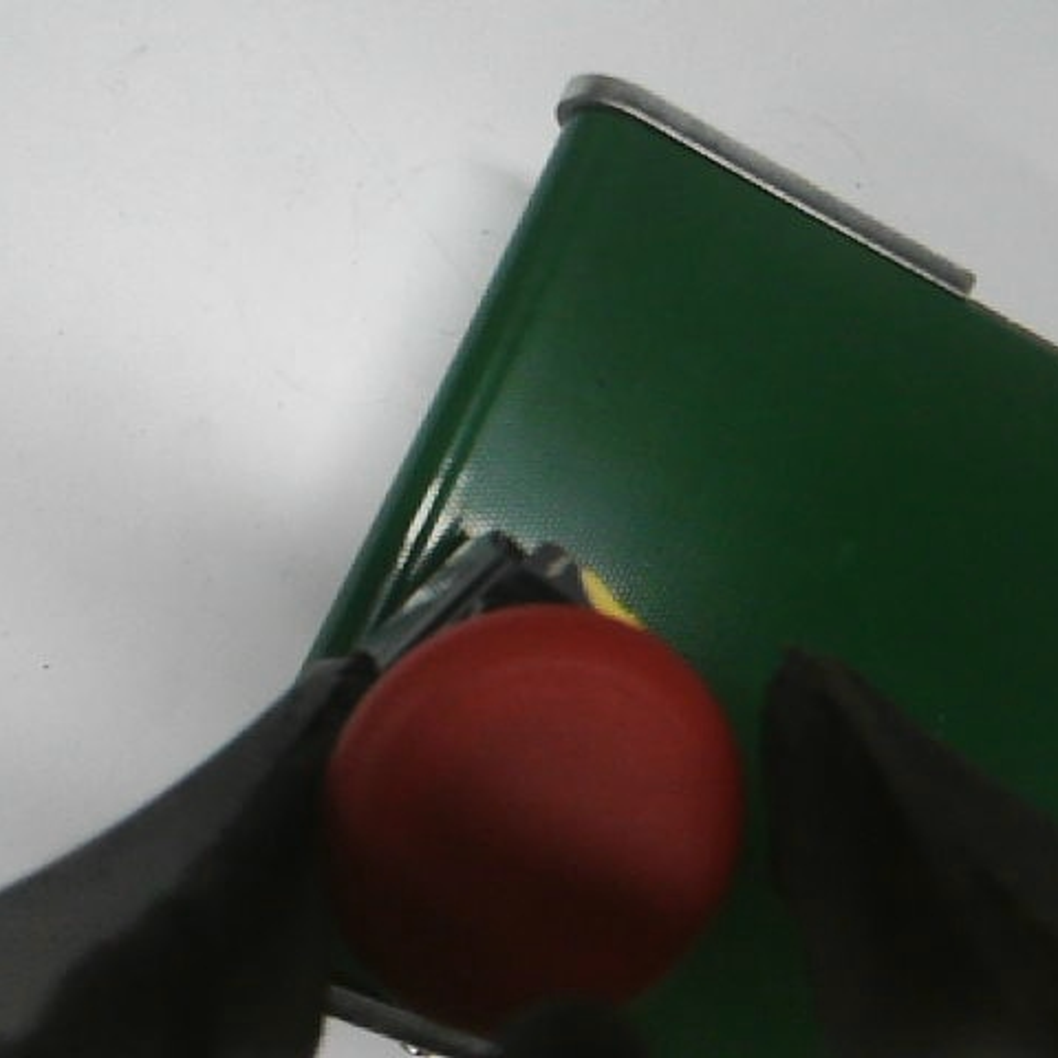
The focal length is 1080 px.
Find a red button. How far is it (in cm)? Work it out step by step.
Position in the image: (536, 805)
Edges: (334, 861), (734, 759)
Apparent span = √((734 - 334)² + (861 - 759)²) = 413 px
True span ≈ 3.9 cm
Depth = focal length × true span / apparent span = 1080 × 3.9 / 413 = 10.2 cm
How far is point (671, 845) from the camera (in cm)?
10.2
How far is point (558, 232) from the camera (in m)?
0.186
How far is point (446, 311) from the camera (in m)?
0.250
